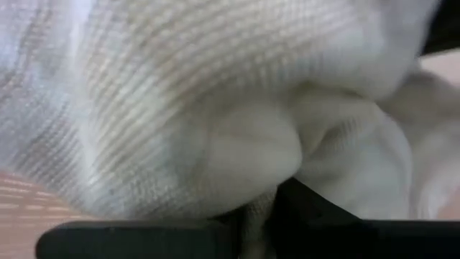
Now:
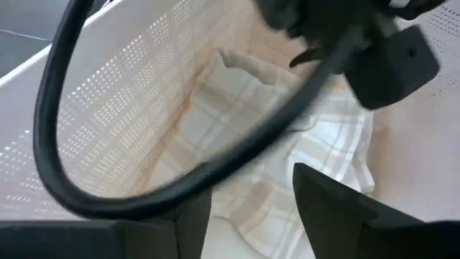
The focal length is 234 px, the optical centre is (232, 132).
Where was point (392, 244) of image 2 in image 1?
on the gripper
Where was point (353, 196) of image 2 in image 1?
on the gripper
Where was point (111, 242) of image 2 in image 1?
on the gripper
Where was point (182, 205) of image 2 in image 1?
on the gripper
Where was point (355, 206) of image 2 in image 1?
on the gripper
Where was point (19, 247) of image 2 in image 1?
on the gripper
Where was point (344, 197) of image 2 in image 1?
on the gripper
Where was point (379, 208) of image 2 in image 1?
on the gripper
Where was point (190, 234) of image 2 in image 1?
on the gripper
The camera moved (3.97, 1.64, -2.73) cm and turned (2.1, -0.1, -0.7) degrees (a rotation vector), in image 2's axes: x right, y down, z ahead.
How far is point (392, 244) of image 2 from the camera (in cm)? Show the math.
Same point in image 1: it moves with the camera, so can't triangulate
Depth by eye ≈ 4.7 cm
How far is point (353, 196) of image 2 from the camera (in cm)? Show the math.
Same point in image 1: it moves with the camera, so can't triangulate
Depth by eye ≈ 7.1 cm
